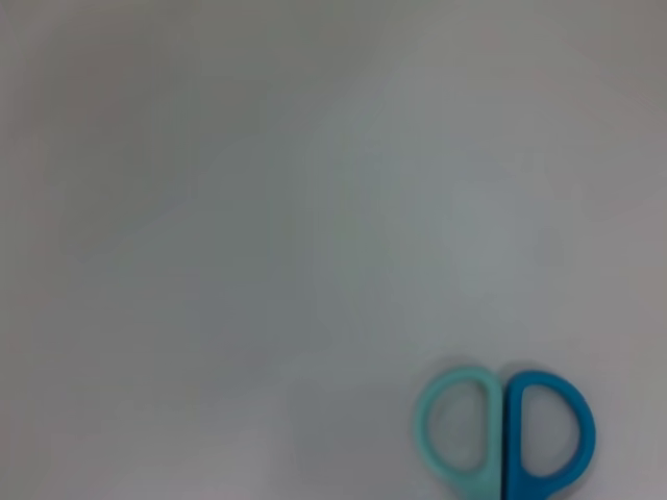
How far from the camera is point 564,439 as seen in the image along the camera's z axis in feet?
0.635

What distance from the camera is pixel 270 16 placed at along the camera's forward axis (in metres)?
0.234

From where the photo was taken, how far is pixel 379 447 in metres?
0.197

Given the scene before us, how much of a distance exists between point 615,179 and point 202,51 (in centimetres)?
15.2

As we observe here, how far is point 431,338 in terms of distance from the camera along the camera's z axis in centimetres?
20.3

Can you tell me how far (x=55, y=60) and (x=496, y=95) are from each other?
16.2cm

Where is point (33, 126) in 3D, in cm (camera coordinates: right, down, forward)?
(-11.1, -4.5, 23.2)

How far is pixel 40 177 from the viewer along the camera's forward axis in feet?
0.744

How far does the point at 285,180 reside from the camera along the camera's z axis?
0.720 feet

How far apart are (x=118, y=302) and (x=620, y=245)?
167mm

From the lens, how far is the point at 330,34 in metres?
0.231

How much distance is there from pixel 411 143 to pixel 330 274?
0.177 feet

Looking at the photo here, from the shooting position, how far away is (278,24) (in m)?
0.234

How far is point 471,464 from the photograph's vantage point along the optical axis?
194 millimetres

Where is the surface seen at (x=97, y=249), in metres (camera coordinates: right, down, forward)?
(-0.084, -0.001, 0.219)

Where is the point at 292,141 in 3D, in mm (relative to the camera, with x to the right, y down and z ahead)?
(-17, -39, 223)

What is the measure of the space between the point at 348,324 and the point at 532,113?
9.6 centimetres

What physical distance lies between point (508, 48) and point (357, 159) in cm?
6.7
